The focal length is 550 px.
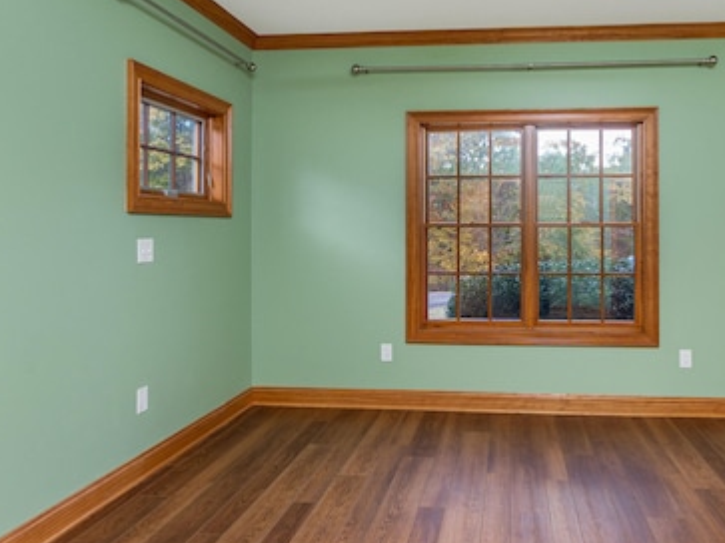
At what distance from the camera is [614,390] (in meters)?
3.53

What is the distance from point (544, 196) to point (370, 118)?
1.35 m

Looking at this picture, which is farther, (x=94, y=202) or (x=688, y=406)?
(x=688, y=406)

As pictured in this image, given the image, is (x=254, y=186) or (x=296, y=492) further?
(x=254, y=186)

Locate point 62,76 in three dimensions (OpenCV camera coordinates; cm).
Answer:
(-122, -82, 247)

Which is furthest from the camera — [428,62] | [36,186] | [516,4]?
[428,62]

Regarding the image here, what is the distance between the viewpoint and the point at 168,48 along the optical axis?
123 inches

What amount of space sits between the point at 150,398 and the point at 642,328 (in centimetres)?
301

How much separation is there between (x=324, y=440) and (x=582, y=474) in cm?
150

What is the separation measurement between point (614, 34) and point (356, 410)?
3.12 meters

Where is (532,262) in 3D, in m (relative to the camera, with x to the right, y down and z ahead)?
(1.20, -0.06, 3.68)

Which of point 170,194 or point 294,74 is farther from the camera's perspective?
point 294,74

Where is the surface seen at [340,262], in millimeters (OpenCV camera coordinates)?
(-125, -75, 3978)

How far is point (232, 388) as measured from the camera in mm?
3942

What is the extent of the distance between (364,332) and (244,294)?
878mm

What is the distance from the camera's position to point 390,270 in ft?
12.7

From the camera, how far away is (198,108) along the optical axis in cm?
352

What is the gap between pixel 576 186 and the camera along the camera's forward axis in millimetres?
3579

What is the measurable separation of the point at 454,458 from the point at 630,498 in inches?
36.7

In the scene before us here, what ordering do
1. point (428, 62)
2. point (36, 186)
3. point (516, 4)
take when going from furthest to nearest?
1. point (428, 62)
2. point (516, 4)
3. point (36, 186)

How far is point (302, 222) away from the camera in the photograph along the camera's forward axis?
159 inches

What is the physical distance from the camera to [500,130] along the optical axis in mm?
3694

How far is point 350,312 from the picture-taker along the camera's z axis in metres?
3.99
